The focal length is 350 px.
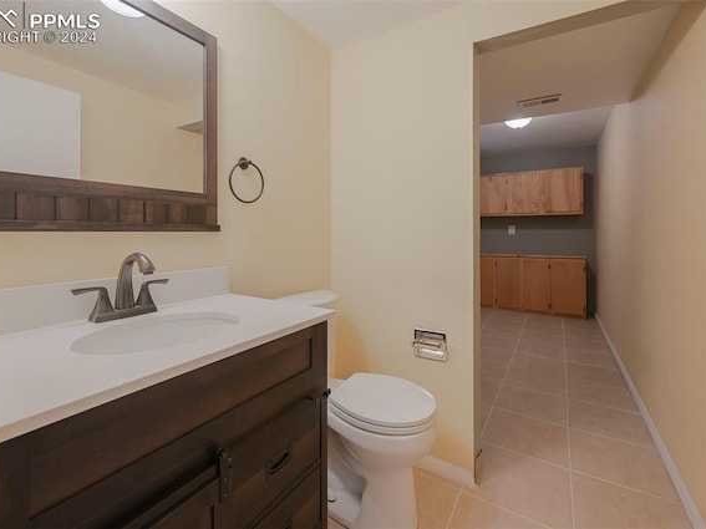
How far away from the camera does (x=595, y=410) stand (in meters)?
2.31

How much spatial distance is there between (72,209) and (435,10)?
1690 mm

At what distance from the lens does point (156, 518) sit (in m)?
0.62

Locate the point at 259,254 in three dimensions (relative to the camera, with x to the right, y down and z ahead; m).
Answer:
(-0.43, -0.05, 1.56)

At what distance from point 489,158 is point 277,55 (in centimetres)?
462

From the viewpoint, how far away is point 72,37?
96cm

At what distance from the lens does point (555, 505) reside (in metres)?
1.51

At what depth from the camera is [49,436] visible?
1.64 ft

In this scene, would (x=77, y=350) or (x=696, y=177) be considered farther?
(x=696, y=177)

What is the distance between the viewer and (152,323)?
103cm

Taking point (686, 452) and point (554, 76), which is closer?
point (686, 452)

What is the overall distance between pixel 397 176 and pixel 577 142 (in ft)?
13.4

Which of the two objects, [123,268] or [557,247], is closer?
[123,268]

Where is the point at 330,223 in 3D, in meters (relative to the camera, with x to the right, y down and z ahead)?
(-0.13, -0.24, 2.02)

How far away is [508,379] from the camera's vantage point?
2781mm

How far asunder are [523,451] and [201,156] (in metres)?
2.11

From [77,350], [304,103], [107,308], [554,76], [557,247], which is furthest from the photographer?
[557,247]

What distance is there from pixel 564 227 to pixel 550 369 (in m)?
2.81

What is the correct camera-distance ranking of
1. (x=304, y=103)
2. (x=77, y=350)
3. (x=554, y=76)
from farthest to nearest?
(x=554, y=76), (x=304, y=103), (x=77, y=350)

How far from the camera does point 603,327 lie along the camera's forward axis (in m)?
3.99

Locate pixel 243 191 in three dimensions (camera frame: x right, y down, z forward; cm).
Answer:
(-47, -31, 147)

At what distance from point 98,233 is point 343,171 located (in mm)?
1258

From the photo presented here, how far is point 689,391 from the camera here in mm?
1510
